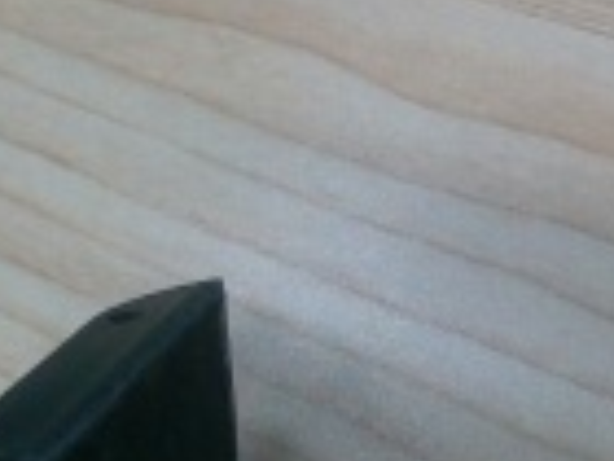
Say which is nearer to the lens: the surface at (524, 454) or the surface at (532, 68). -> The surface at (524, 454).
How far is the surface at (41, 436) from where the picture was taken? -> 6.8 cm.
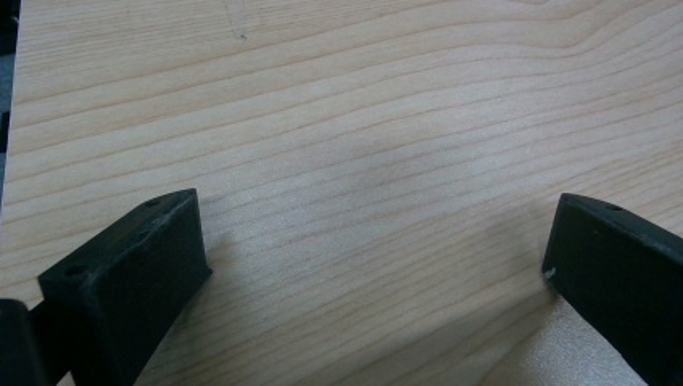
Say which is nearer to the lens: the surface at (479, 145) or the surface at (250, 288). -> The surface at (250, 288).
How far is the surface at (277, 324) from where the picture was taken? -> 11.1 cm.
